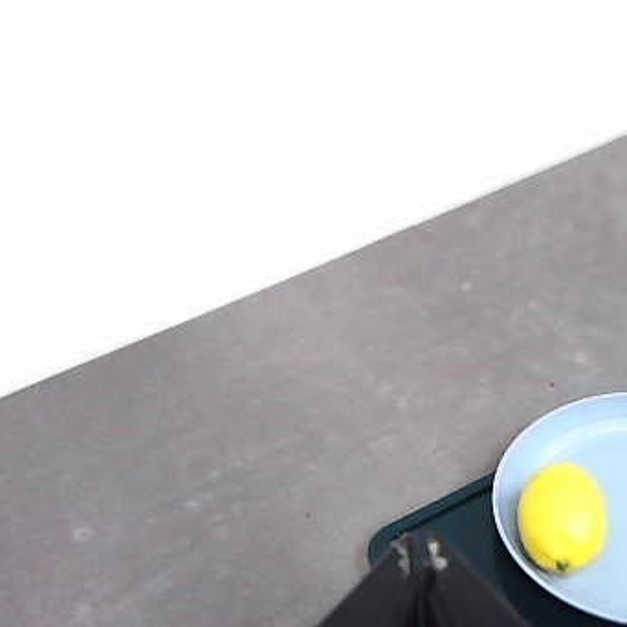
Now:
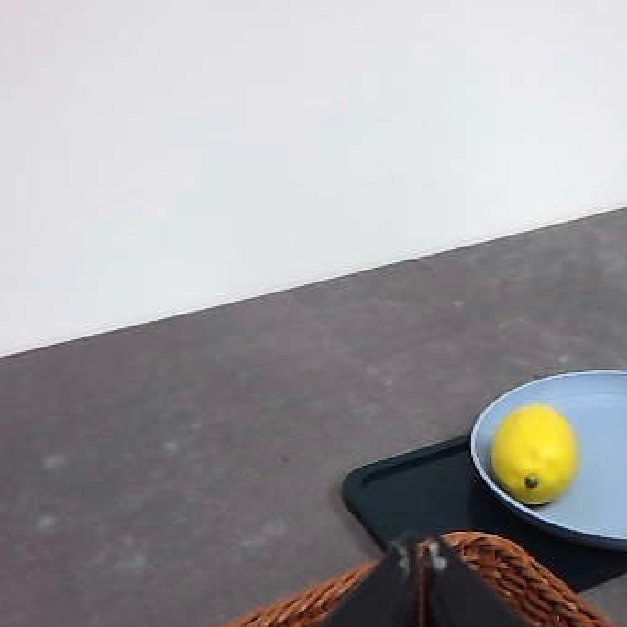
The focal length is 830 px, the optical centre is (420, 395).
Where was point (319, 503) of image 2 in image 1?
[348, 571]
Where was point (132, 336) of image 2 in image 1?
[136, 357]
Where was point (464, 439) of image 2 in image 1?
[486, 483]
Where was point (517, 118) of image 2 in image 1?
[518, 59]
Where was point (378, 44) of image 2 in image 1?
[359, 9]
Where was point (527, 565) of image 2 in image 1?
out of view
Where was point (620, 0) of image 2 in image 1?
out of view
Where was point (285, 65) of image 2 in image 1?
[259, 50]
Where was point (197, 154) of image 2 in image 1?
[176, 162]
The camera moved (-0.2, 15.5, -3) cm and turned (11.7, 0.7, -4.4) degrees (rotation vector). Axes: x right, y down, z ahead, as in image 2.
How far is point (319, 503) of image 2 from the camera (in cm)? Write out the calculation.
Same point in image 1: (348, 571)
Lens distortion: small
Without the rotation = (348, 571) rotated by (-11.7, -0.7, 4.4) degrees = (312, 752)
Parallax in y = 752 - 503 = 249 px
Pixels from centre = 752 - 395 = 357 px
Depth = (focal length × move down - pixels from centre × move ahead) / parallax = (830 × 15.5 - 357 × (-3)) / 249 = (12865 - (-1071)) / 249 = 13936 / 249 = 56.0 cm
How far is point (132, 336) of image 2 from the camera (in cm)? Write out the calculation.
Same point in image 1: (136, 357)
Lens distortion: small
Without the rotation = (136, 357) rotated by (-11.7, -0.7, 4.4) degrees = (119, 505)
Parallax in y = 505 - 336 = 169 px
Pixels from centre = 505 - 395 = 110 px
Depth = (focal length × move down - pixels from centre × move ahead) / parallax = (830 × 15.5 - 110 × (-3)) / 169 = (12865 - (-330)) / 169 = 13195 / 169 = 78.1 cm
